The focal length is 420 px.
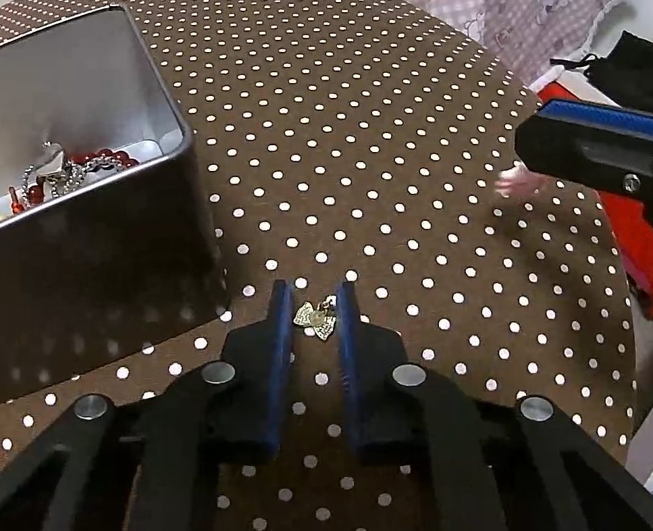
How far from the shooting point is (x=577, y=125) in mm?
95

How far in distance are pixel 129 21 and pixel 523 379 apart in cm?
17.2

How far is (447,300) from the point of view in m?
0.136

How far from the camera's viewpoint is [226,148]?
0.164 meters

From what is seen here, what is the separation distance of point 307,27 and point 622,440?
268 millimetres

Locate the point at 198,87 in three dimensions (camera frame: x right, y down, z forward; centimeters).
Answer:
(-6.4, -8.7, 18.7)

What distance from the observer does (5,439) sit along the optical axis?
0.092m

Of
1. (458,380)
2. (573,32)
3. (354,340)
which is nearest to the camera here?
(354,340)

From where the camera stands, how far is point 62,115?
0.424 ft

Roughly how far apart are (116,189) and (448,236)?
118 millimetres

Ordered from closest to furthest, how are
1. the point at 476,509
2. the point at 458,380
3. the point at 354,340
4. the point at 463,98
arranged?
the point at 476,509, the point at 354,340, the point at 458,380, the point at 463,98

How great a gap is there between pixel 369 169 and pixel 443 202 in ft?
0.107

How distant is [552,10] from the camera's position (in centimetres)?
72.9

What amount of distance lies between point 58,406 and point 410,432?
0.100 m

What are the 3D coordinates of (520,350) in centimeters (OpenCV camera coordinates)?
(6.4, 3.1, 12.7)

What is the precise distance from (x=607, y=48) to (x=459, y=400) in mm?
1311

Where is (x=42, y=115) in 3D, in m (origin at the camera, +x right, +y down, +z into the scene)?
(-0.108, -0.052, 0.124)

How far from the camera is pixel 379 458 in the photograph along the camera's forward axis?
74mm

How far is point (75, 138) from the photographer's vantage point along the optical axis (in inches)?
5.54

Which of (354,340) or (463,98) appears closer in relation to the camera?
(354,340)

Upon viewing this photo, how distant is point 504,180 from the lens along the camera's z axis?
0.149 m

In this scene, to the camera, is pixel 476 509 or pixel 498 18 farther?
pixel 498 18

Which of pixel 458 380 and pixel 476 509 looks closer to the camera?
pixel 476 509
